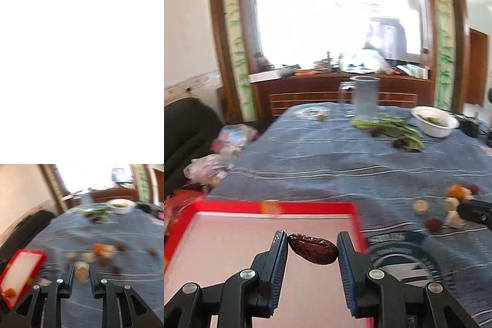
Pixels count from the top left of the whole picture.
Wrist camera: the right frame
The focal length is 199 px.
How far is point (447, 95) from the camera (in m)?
1.087
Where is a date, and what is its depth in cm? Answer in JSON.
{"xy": [313, 252], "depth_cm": 11.1}
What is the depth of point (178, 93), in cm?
101.1
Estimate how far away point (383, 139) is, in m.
0.479
